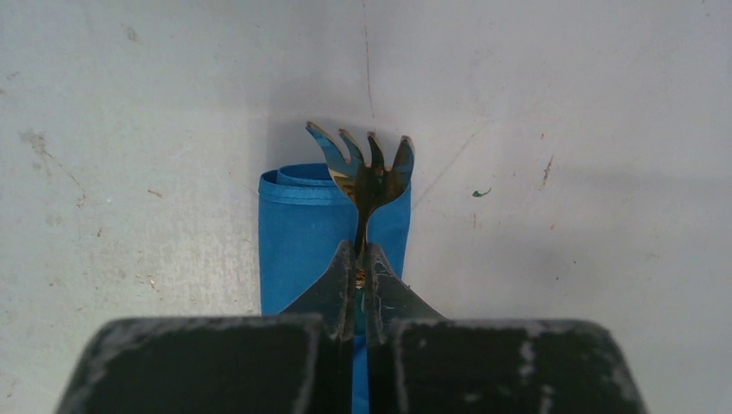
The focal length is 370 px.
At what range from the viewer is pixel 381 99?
202 mm

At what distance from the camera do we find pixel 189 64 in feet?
0.59

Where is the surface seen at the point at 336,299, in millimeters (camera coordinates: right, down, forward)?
(-8, 22, 89)

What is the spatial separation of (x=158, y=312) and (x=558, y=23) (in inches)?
11.26

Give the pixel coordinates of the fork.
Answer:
(370,176)

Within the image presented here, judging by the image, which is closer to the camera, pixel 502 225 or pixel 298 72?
pixel 298 72

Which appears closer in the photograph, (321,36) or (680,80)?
(321,36)

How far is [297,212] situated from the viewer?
0.17m

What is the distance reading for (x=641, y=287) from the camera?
0.29m

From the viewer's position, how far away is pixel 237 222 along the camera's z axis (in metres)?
0.21

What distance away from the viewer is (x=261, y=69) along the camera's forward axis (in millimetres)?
186

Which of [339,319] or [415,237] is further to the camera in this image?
[415,237]

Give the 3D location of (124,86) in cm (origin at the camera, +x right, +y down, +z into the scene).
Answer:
(-11.7, -5.9, 17.7)

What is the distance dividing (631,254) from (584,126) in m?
0.12

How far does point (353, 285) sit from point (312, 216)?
7.5 cm

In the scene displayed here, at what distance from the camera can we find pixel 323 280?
0.10 m

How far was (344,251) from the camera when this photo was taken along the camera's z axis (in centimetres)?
13.0

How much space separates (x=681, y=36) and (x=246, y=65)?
0.25 m
